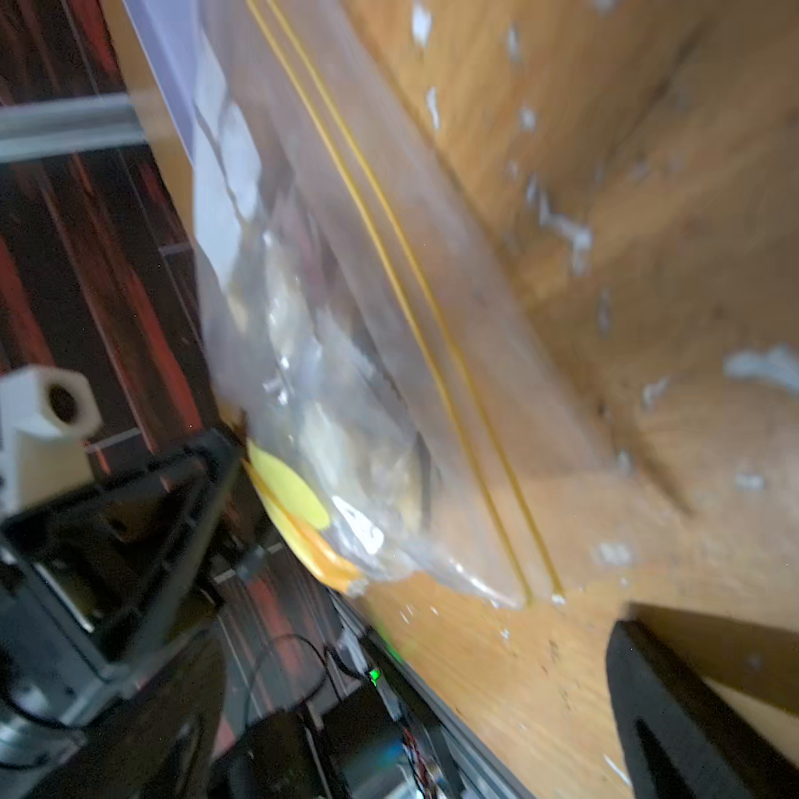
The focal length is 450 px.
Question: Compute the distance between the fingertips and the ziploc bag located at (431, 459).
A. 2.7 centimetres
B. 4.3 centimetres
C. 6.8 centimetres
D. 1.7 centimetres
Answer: B

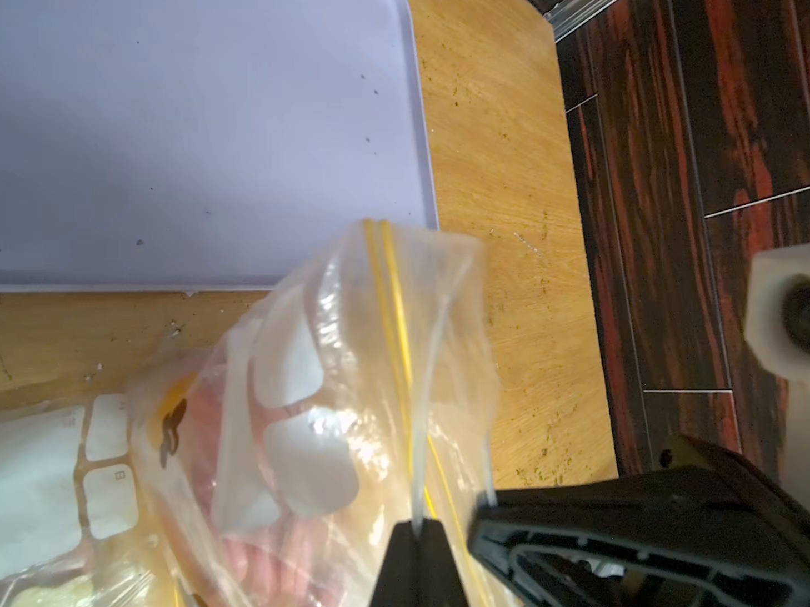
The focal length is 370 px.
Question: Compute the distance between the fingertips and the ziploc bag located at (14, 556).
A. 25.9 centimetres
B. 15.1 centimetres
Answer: B

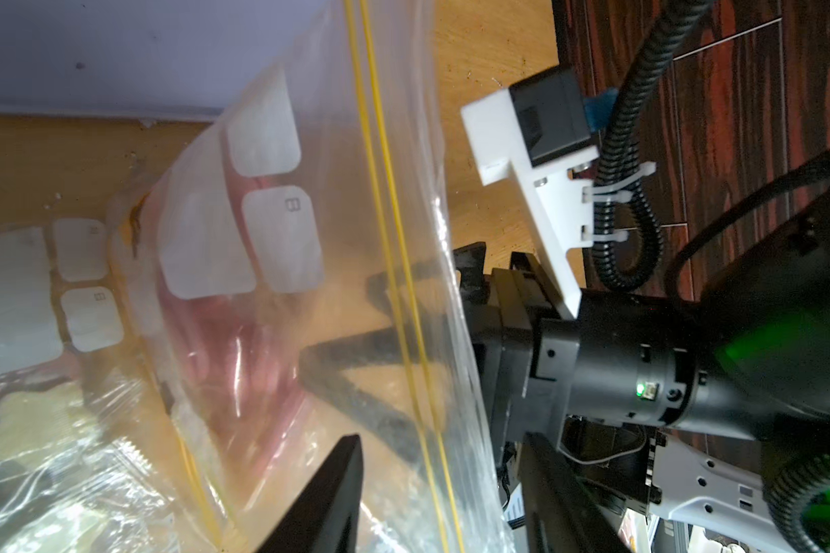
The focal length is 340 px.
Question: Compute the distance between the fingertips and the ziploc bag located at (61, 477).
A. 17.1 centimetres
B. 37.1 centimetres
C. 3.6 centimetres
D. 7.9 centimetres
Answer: A

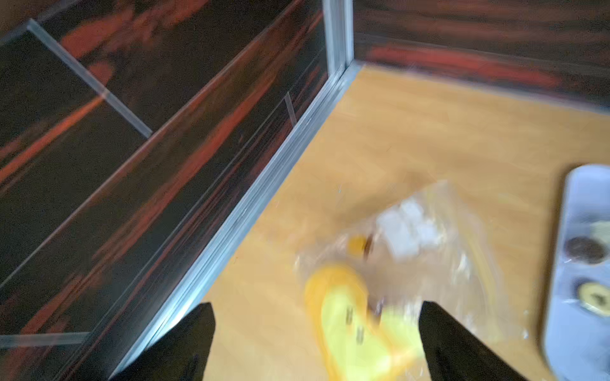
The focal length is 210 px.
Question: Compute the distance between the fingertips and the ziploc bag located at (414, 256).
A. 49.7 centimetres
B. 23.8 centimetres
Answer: B

